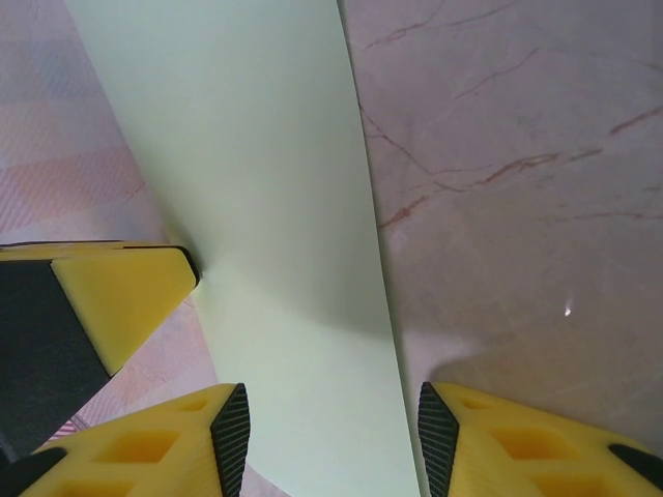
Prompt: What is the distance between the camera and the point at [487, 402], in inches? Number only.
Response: 3.0

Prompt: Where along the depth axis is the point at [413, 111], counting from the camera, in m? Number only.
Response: 0.070

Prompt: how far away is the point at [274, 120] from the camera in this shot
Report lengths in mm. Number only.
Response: 93

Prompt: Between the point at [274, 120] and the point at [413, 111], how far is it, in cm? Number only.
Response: 3.6

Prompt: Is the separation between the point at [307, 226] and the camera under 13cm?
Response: yes

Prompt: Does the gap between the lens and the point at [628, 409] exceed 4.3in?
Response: no

